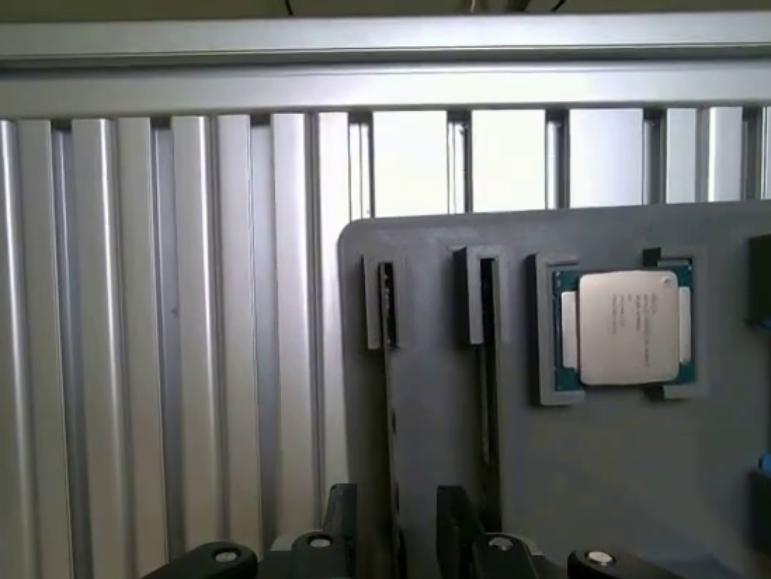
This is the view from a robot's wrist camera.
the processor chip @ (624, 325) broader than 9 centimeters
No
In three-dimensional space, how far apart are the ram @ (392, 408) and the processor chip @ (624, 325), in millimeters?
Roughly 92 millimeters.
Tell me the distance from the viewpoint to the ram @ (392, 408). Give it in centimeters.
About 21.4 centimeters.
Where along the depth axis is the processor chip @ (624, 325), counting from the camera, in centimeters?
20.5 centimeters from the camera.
